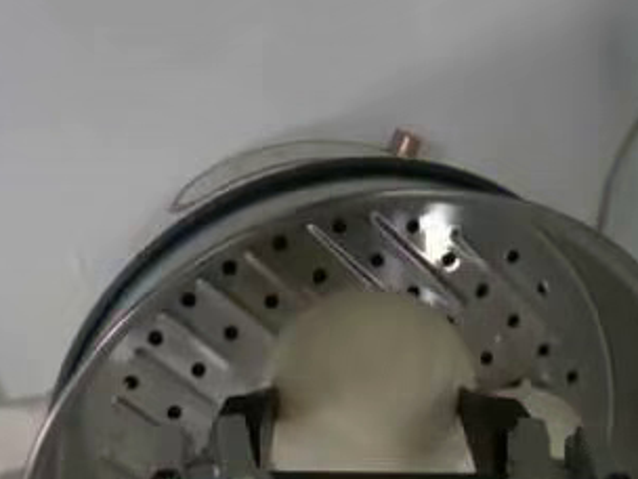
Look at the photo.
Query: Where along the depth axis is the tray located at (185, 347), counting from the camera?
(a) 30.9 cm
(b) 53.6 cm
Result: (a)
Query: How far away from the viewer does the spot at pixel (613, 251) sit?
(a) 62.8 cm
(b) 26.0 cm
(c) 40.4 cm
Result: (b)
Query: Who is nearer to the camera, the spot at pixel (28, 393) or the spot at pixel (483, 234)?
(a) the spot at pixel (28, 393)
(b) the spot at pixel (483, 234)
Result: (b)
